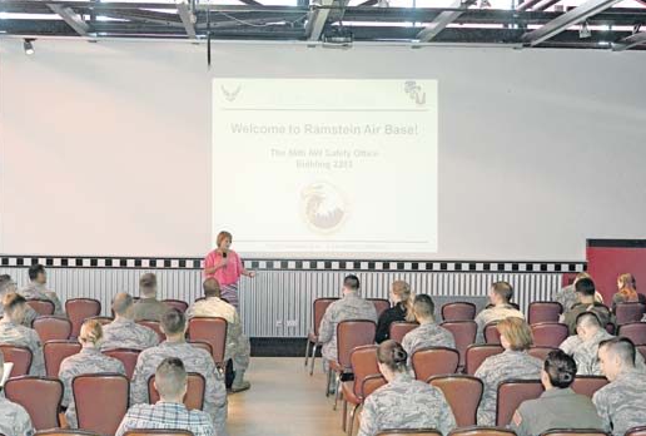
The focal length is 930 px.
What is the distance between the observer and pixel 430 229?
46.4 feet

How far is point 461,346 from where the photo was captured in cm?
975

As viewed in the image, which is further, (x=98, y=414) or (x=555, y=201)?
(x=555, y=201)

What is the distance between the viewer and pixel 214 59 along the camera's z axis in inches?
548

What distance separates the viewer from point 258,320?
14.1 metres

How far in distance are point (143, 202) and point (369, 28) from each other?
4261mm

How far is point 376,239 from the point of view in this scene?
14.1 meters

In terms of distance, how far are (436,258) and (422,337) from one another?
562cm

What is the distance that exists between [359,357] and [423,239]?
20.2ft

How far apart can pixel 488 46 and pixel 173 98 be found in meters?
4.78

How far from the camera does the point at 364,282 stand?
14.1m

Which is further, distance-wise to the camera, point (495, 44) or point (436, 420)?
point (495, 44)

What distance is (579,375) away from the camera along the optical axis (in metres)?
7.63

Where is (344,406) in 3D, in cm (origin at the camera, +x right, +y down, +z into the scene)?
(21, 185, 914)

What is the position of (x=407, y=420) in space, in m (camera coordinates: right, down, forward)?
(0.53, 1.27, 5.87)

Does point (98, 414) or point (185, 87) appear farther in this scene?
point (185, 87)

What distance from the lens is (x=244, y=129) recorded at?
13.9m

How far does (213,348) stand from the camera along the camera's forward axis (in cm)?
961

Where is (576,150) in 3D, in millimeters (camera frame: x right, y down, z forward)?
(3896, -1030, 14283)

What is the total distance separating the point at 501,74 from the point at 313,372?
5415 millimetres

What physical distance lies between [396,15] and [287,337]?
5.08m
